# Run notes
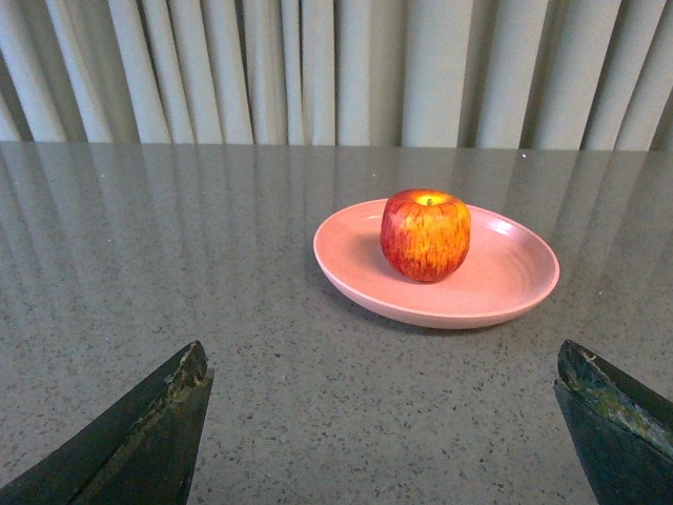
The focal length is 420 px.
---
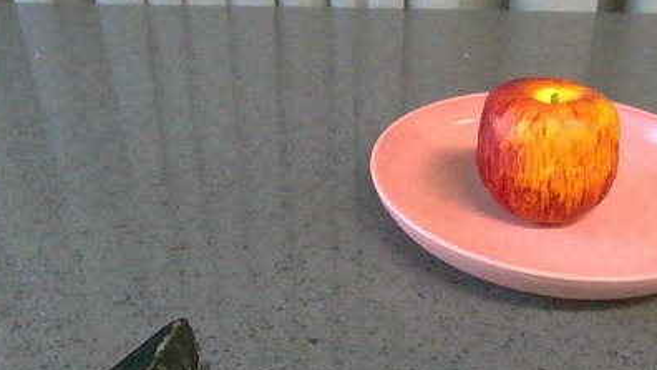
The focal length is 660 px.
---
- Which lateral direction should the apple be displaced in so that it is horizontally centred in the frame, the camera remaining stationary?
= left
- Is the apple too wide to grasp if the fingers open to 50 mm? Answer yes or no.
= Yes
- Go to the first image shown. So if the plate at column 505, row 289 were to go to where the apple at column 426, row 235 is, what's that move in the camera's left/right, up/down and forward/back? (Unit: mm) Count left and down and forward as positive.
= [+68, -41, -28]
